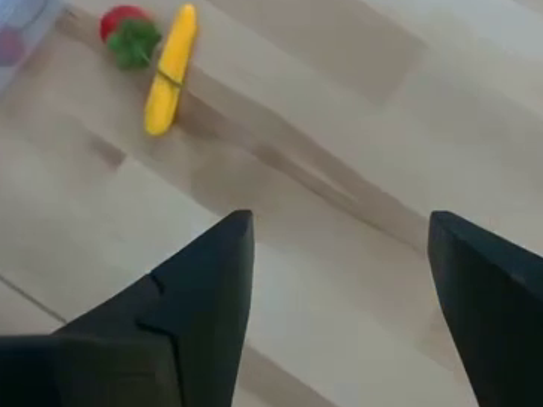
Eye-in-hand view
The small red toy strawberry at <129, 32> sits 17.3 centimetres from the gripper's fingertips.
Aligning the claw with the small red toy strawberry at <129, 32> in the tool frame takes 9.7 centimetres left and 2.7 centimetres up.
